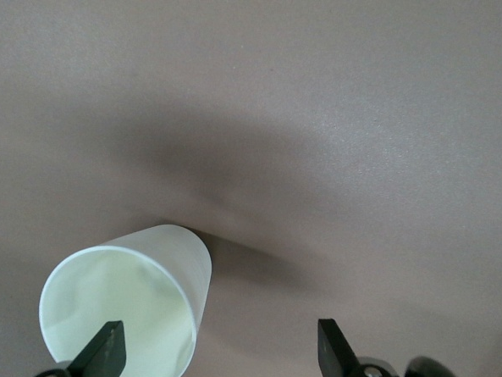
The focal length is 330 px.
the cup @ <131, 322> side relative to gripper (left/right) = left
the cup @ <131, 322> approach depth from the jaw tips (cm) = 3
